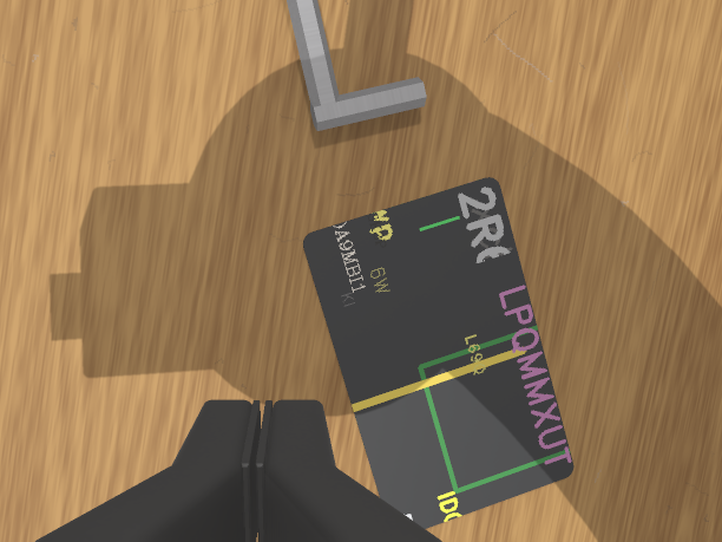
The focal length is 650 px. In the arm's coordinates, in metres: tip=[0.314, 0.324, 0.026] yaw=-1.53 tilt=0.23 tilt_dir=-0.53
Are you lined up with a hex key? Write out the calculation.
Hex key: at (322, 72)
Where the gripper would land: (256, 380)
Error right in the picture: about 0.016 m
Error up in the picture: about 0.077 m
Picture right, in the arm's axes = (cos(yaw), sin(yaw)) = (cos(-1.53), sin(-1.53)) = (0.041, -0.999)
Picture up, in the arm's axes = (-sin(yaw), cos(yaw)) = (0.999, 0.041)
Move = error right * picture right + error up * picture up = 0.016 * (0.041, -0.999) + 0.077 * (0.999, 0.041) = (0.078, -0.013) m
Goal = tip + move = (0.314, 0.324) + (0.078, -0.013) = (0.392, 0.311) m
Distance to move = sqrt(0.078^2 + (-0.013)^2) = 0.079 m
Lined up (within 0.02 m)? 0.079 >= 0.02, so no
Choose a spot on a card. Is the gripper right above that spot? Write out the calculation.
Card: at (440, 352)
Where the gripper would land: (256, 380)
Error right in the picture: about 0.048 m
Error up in the picture: about 0.007 m
Picture right, in the arm's axes = (cos(yaw), sin(yaw)) = (cos(-1.53), sin(-1.53)) = (0.041, -0.999)
Picture up, in the arm's axes = (-sin(yaw), cos(yaw)) = (0.999, 0.041)
Move = error right * picture right + error up * picture up = 0.048 * (0.041, -0.999) + 0.007 * (0.999, 0.041) = (0.009, -0.048) m
Goal = tip + move = (0.314, 0.324) + (0.009, -0.048) = (0.323, 0.276) m
Distance to move = sqrt(0.009^2 + (-0.048)^2) = 0.049 m
Lined up (within 0.02 m)? 0.049 >= 0.02, so no
